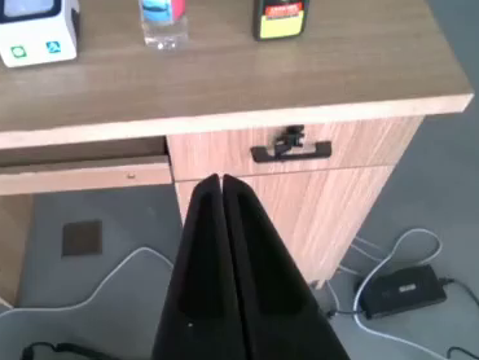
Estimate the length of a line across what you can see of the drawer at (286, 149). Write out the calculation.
Actual size ≈ 32.4 cm
Opposite edges: (172, 158), (409, 140)
Size in pixels = √((409 − 172)² + (158 − 140)²) = 238 px
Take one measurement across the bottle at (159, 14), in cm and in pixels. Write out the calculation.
Actual size ≈ 5.2 cm
Opposite edges: (142, 15), (184, 13)
Size in pixels = √((184 − 142)² + (15 − 13)²) = 42 px
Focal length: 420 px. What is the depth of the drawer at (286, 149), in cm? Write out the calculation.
Distance from the camera = focal length × actual size ÷ size in pixels = 420 × 32.4 ÷ 238 = 57.2 cm
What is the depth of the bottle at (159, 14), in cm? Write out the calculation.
Distance from the camera = focal length × actual size ÷ size in pixels = 420 × 5.2 ÷ 42 = 52.0 cm
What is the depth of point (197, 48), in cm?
55.3
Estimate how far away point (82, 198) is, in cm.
131.3
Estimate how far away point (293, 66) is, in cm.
52.3
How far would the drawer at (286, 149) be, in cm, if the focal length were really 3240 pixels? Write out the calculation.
Distance from the camera = focal length × actual size ÷ size in pixels = 3240 × 32.4 ÷ 238 = 441.1 cm
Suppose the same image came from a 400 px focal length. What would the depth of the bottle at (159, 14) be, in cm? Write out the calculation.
Distance from the camera = focal length × actual size ÷ size in pixels = 400 × 5.2 ÷ 42 = 49.5 cm
